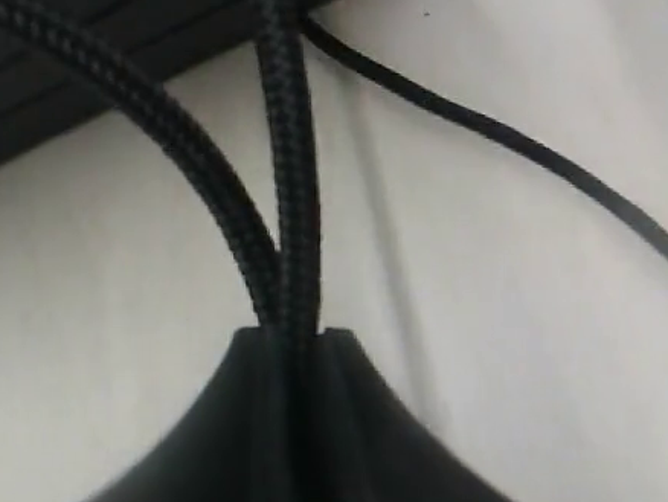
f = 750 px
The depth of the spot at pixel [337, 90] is 280mm.
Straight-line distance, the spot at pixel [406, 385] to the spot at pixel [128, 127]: 145mm.
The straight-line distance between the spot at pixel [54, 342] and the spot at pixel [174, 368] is 47mm.
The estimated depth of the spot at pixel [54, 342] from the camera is 267mm.
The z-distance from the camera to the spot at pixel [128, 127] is 290mm.
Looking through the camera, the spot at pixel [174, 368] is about 256mm away.
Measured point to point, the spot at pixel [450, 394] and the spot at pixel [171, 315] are 99mm apart.
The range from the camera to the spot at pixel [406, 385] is 243mm.
